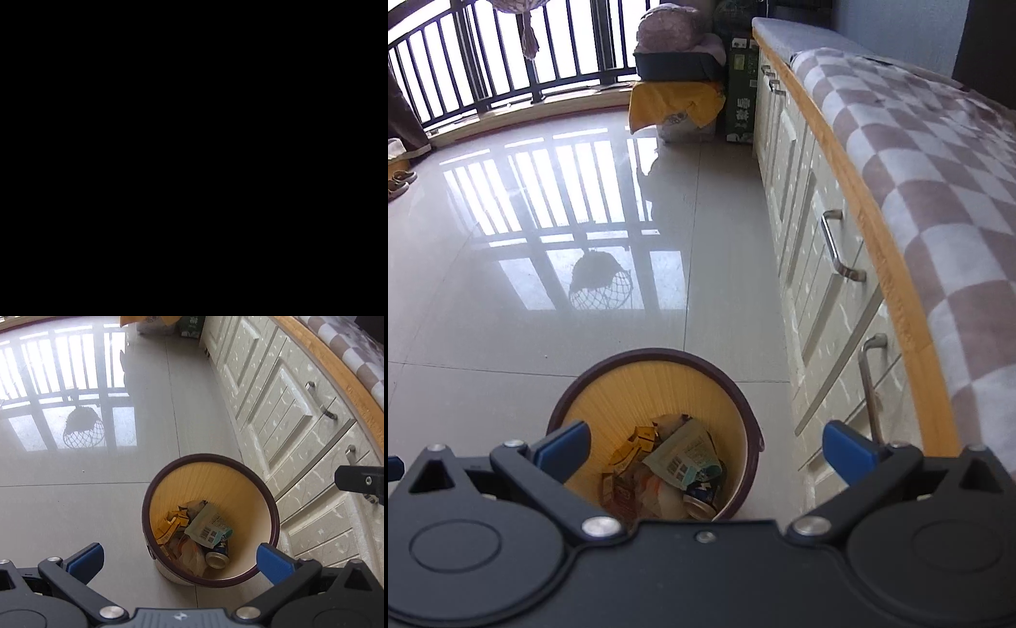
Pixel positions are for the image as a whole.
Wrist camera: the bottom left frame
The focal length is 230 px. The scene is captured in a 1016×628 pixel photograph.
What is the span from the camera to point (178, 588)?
0.537 metres

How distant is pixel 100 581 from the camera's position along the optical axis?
50.5cm

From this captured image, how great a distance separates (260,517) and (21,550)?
62.9cm

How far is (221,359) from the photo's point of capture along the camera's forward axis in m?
0.918

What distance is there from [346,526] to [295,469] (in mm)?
190

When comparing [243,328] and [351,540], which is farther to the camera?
[243,328]

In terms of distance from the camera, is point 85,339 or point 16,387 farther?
point 85,339

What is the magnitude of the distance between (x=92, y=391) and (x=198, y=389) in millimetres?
461

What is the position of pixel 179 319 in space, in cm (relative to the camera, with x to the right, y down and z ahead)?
(-6.2, -86.8, 110.0)

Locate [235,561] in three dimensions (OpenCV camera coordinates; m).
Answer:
(0.103, 0.203, 0.496)

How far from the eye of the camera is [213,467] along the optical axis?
467mm

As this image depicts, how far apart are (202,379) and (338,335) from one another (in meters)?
0.806

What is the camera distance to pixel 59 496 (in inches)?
23.88

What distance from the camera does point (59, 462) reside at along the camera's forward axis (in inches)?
26.28

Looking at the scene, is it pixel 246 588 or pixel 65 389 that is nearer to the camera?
pixel 246 588

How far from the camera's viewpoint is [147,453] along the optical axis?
0.750 meters

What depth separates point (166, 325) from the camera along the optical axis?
3.724 feet
